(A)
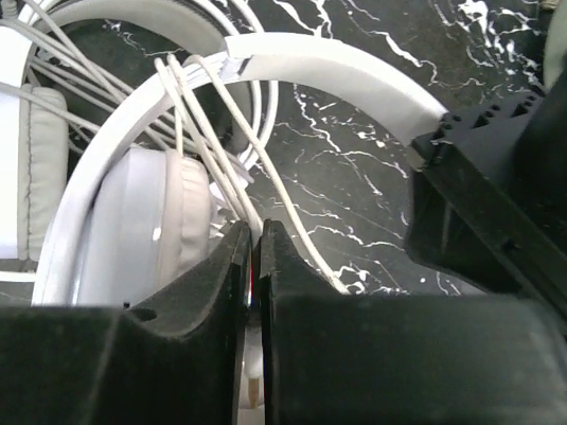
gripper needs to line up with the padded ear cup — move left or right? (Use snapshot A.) Left.
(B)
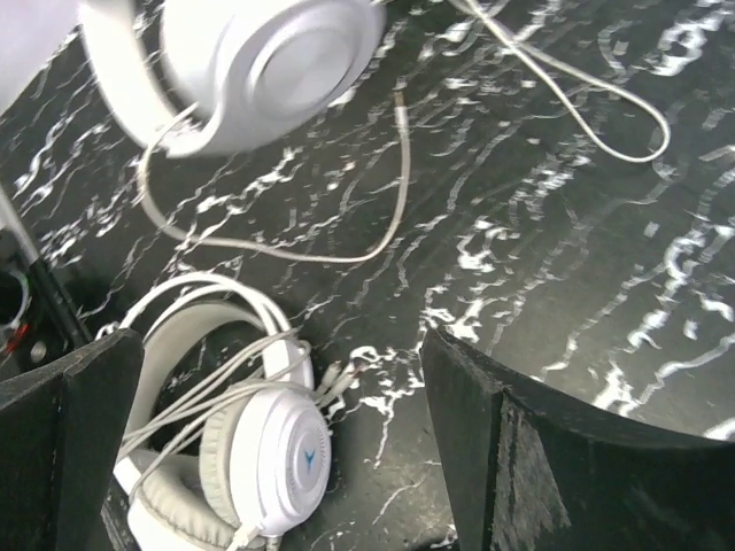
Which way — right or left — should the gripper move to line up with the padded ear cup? Left.
